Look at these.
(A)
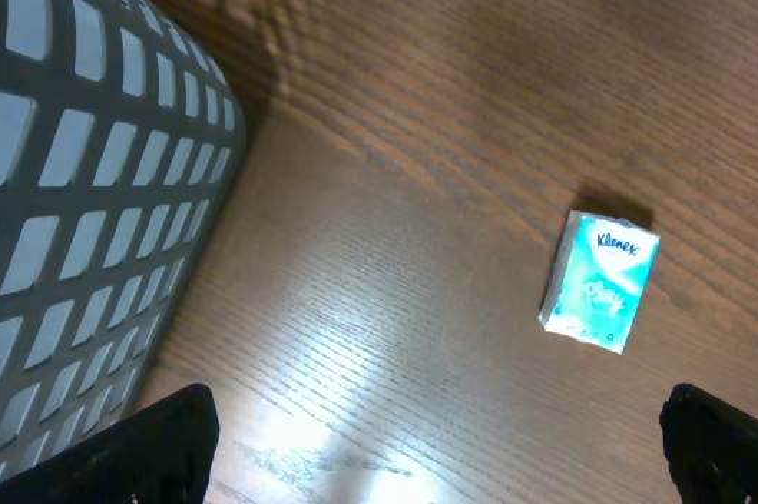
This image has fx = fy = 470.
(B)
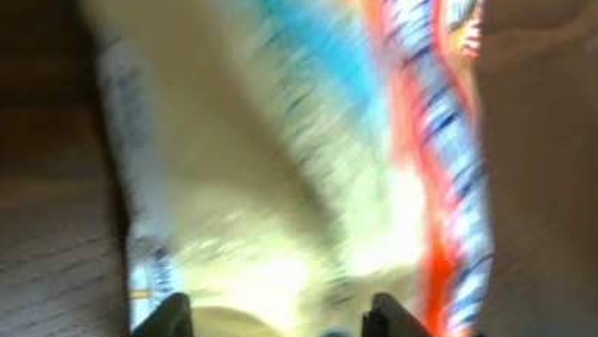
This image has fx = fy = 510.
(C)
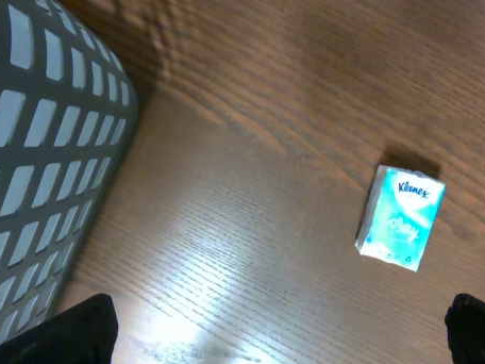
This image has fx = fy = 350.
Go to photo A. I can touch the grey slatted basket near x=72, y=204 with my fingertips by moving 12 cm left, 2 cm up and 7 cm forward.
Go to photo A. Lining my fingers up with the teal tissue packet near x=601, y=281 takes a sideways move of 10 cm right.
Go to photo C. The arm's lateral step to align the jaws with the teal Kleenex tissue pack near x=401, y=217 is 10 cm right.
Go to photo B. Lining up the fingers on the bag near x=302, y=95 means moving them 1 cm right and 4 cm up.
